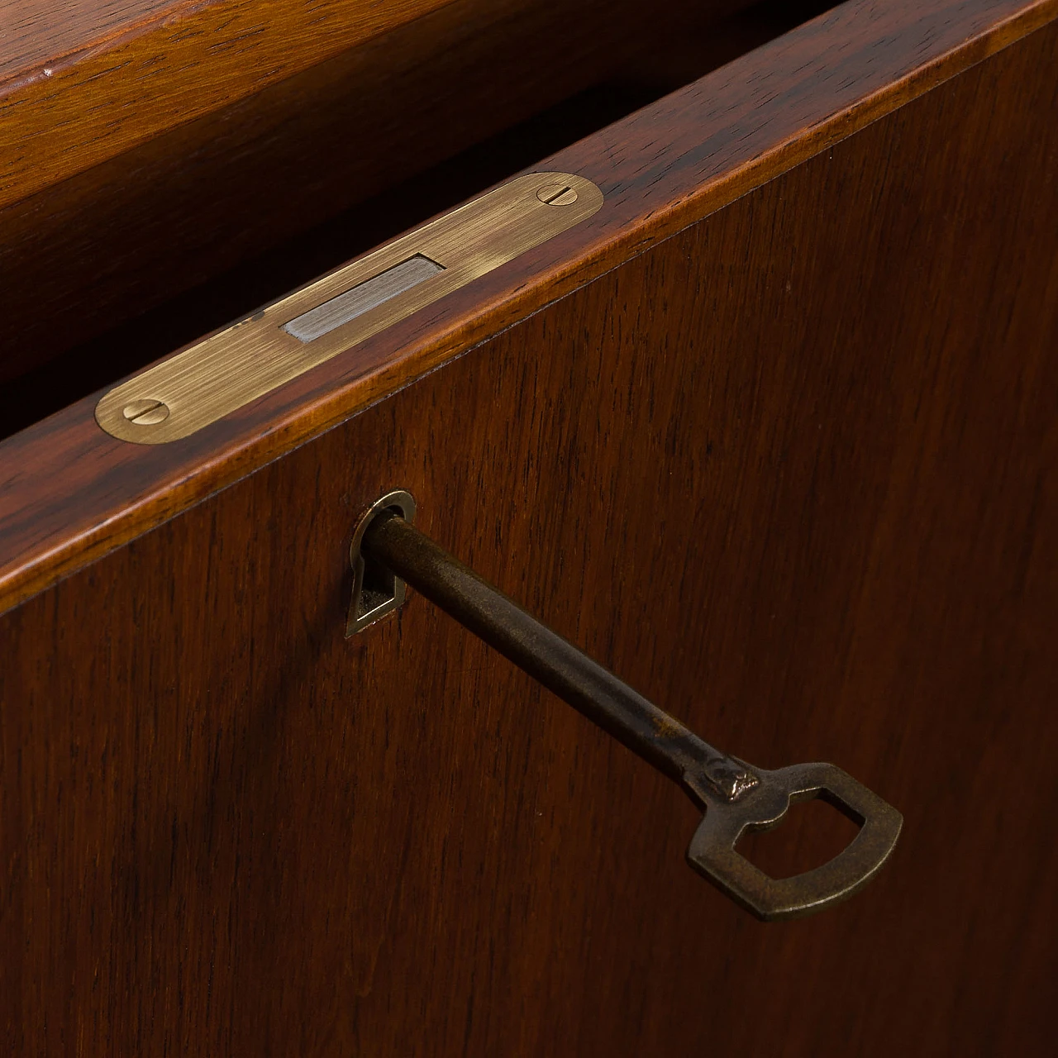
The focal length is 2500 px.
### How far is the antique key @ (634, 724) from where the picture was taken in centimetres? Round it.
Around 25 centimeters.

